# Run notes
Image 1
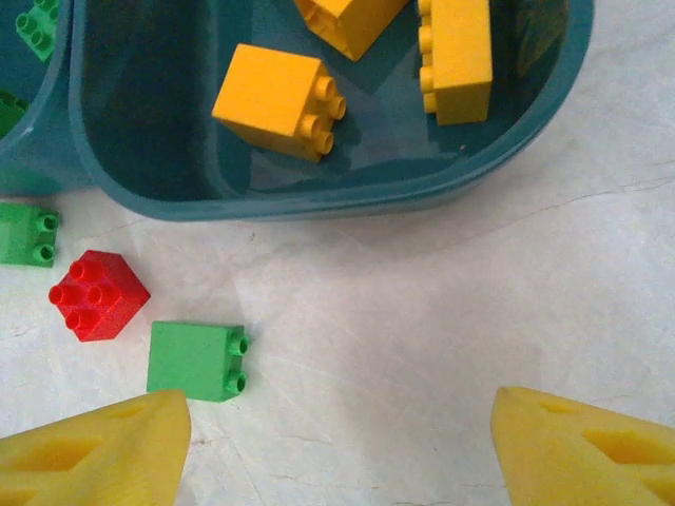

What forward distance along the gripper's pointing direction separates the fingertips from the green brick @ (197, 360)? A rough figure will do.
7 centimeters
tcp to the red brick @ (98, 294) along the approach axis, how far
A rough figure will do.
9 centimeters
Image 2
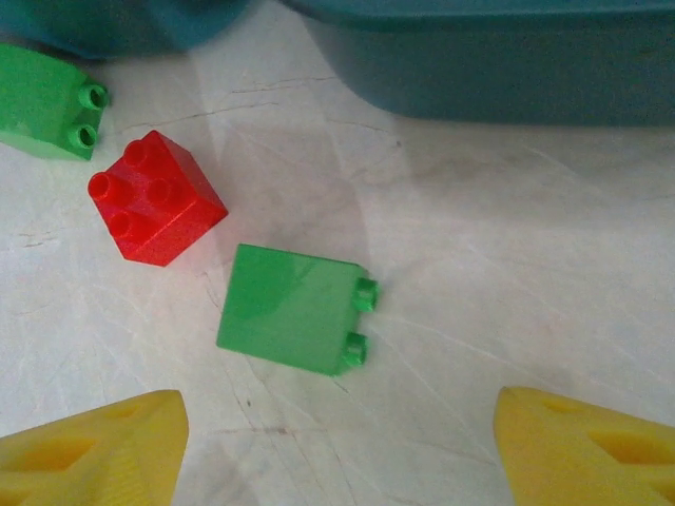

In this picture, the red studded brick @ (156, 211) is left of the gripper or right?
Left
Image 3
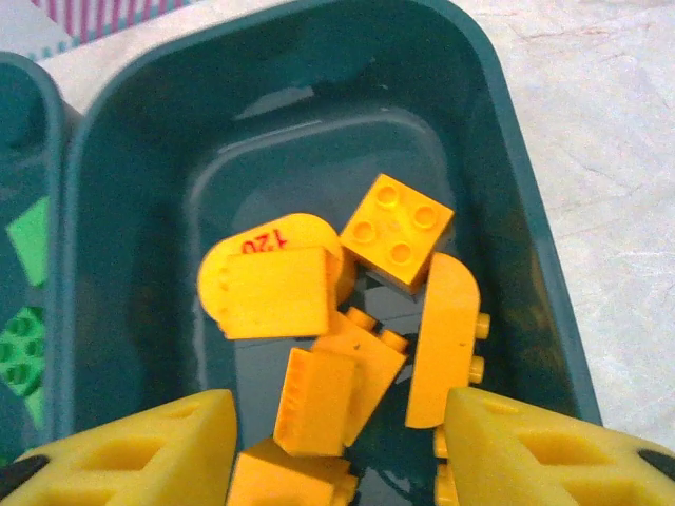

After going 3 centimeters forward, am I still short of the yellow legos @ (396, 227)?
Yes
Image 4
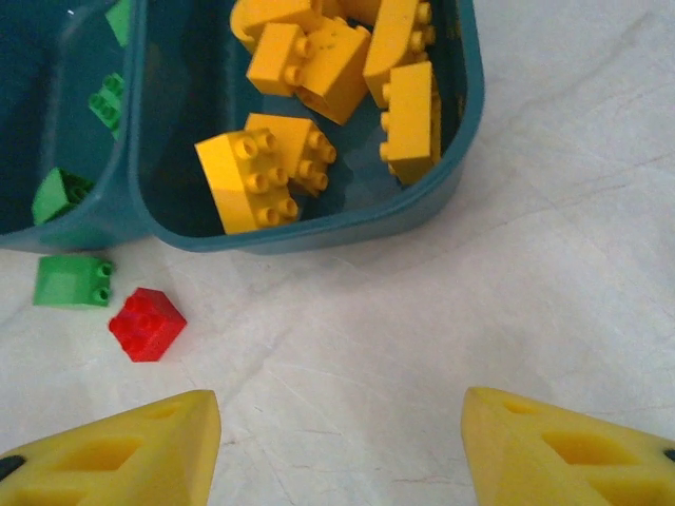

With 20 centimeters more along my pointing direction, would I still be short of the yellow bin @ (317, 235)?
No
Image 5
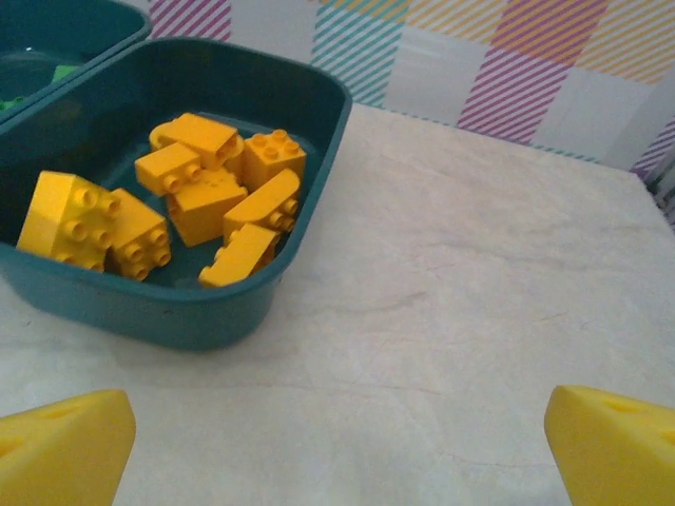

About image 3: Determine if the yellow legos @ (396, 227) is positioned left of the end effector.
No
